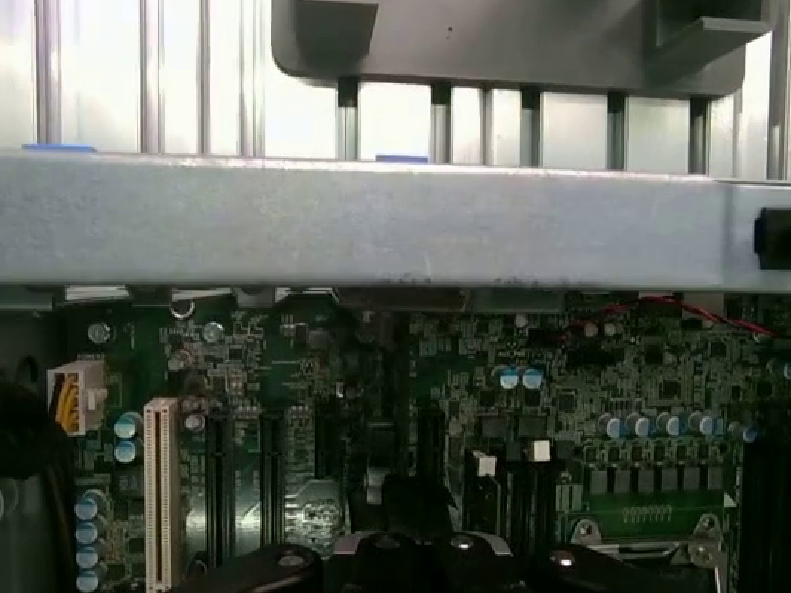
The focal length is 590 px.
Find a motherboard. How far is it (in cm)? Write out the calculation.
Pixel: (591, 419)
Edge pixels: (76, 452), (757, 442)
Size in the image = √((757 − 76)² + (452 − 442)²) = 681 px
Real size ≈ 27.8 cm
Depth = focal length × real size / size in the image = 590 × 27.8 / 681 = 24.1 cm
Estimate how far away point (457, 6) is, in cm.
24.1
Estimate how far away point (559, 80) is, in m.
0.25
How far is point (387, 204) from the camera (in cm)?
7.8
